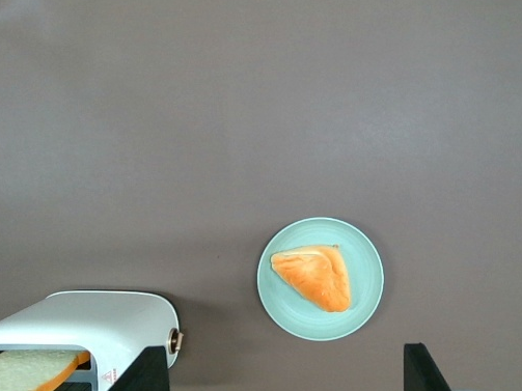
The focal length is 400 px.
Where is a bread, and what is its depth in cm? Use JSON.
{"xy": [313, 269], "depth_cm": 61.8}
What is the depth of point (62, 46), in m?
0.635
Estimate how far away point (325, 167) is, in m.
0.645
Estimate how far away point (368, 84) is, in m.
0.636
